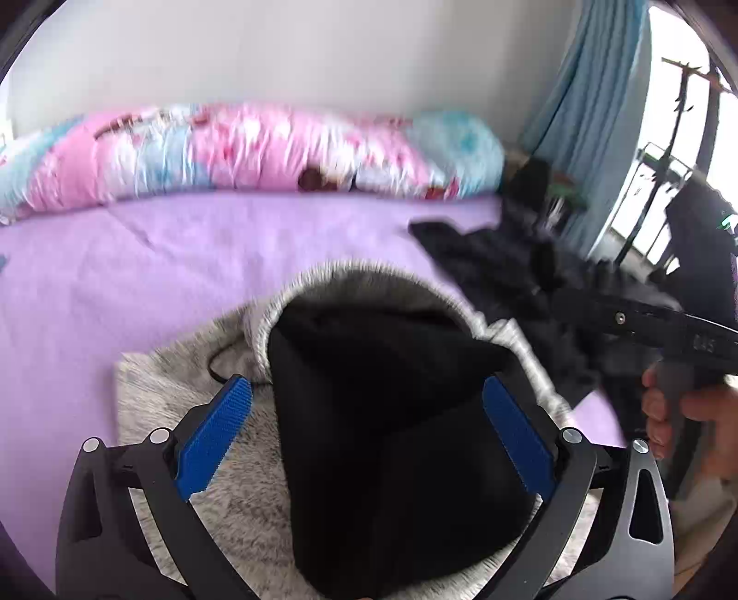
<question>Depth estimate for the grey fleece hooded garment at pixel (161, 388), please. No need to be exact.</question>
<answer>23 centimeters</answer>
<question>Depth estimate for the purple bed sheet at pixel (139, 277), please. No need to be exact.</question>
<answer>34 centimeters</answer>
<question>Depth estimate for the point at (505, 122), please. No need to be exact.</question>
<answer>109 centimeters</answer>
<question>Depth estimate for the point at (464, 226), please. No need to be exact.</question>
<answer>75 centimeters</answer>
